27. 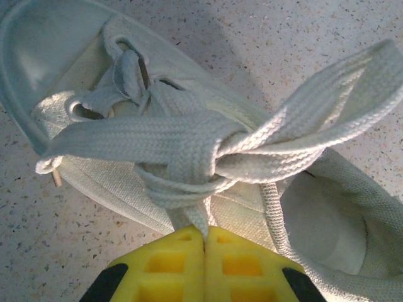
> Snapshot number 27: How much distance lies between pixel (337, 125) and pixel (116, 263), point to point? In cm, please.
7.3
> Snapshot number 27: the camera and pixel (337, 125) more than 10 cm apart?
No
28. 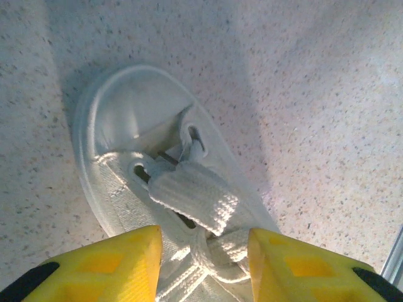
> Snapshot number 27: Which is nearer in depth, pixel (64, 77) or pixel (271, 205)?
pixel (271, 205)
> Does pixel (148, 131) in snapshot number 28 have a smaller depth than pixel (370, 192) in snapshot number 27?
No
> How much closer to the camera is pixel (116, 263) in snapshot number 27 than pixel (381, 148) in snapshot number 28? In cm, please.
21.7
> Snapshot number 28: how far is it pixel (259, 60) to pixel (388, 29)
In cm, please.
22.5
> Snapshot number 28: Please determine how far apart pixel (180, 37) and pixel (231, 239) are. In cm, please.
18.3
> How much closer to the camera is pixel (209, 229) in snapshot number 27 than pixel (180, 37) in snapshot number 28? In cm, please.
13.5
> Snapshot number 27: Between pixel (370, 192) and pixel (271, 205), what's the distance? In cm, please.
5.5
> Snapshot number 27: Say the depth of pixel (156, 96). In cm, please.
10.2
